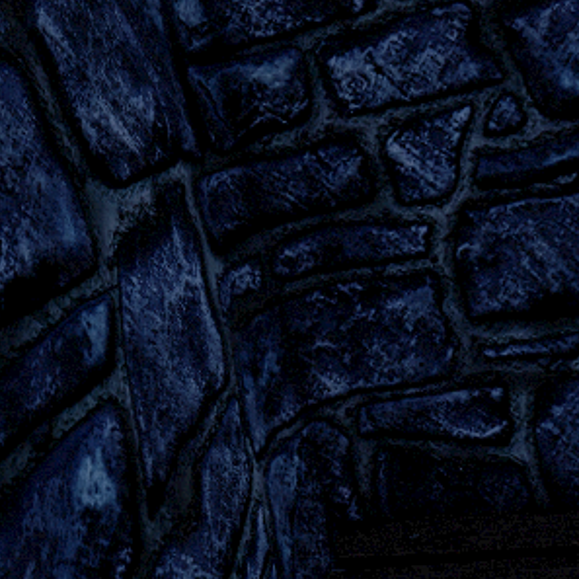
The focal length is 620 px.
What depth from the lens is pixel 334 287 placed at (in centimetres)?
299

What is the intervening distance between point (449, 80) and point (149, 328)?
5.69 feet

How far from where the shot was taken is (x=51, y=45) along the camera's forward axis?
144 cm

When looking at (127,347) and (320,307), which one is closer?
(127,347)

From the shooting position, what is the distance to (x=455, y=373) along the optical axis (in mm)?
3044

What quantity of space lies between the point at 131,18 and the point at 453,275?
5.86 ft

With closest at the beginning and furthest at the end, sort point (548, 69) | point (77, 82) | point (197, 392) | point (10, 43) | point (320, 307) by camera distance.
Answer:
point (10, 43), point (77, 82), point (197, 392), point (548, 69), point (320, 307)

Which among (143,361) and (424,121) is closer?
(143,361)

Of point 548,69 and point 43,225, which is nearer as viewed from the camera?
point 43,225

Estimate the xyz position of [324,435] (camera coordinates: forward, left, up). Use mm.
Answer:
(3124, -150, -660)

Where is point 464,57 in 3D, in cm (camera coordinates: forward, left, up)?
(263, -75, 100)

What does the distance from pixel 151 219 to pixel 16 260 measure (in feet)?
2.38

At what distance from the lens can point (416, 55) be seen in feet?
8.69

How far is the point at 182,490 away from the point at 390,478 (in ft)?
5.36

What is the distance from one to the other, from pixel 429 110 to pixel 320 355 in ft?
4.04

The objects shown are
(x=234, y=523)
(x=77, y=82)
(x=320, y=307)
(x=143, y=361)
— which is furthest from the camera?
(x=320, y=307)

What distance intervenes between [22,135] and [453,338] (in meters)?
2.23

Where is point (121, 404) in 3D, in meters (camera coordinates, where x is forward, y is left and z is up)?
(1.56, 0.41, -0.27)

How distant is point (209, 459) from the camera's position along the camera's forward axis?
6.84 ft

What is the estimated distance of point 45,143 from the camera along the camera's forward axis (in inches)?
53.7

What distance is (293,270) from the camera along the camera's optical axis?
115 inches

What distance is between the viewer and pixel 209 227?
248cm

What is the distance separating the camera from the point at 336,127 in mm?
2784
